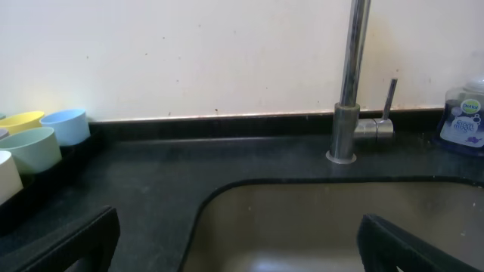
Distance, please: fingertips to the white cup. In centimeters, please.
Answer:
38.9
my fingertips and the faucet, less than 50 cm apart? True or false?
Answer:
true
